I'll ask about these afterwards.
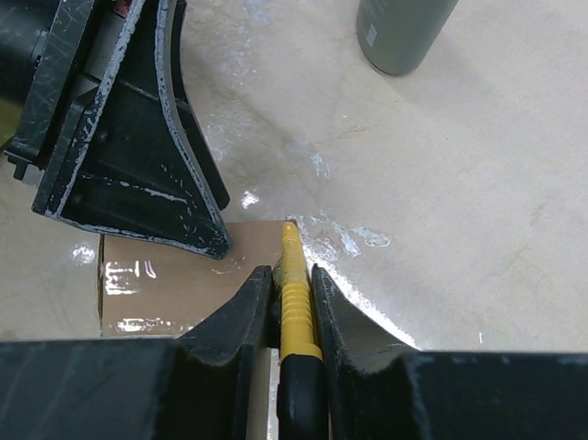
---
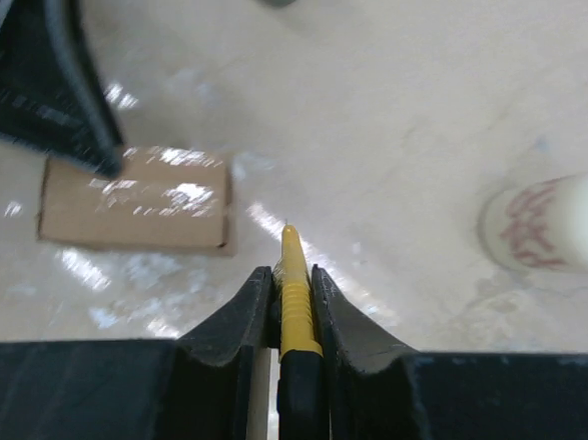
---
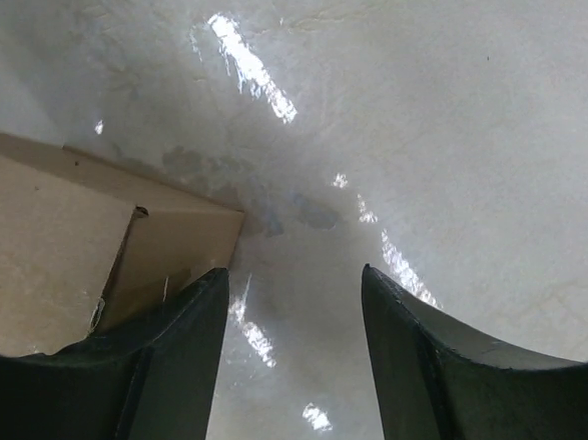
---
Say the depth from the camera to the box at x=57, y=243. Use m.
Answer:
0.089
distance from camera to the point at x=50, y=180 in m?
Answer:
0.091
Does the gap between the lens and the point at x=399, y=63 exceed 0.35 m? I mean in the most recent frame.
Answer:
no
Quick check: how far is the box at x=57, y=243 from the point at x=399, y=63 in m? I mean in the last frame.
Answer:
0.164
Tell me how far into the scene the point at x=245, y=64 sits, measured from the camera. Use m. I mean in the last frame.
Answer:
0.194
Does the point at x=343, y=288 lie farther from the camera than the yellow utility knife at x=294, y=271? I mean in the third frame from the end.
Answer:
yes
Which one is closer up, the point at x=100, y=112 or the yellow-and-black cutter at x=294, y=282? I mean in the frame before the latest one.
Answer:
yellow-and-black cutter at x=294, y=282
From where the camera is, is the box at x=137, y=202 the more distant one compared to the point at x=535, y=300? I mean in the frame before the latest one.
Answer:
no
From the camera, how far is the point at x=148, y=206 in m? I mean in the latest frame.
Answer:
0.099
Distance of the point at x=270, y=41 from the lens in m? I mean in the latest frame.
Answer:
0.192
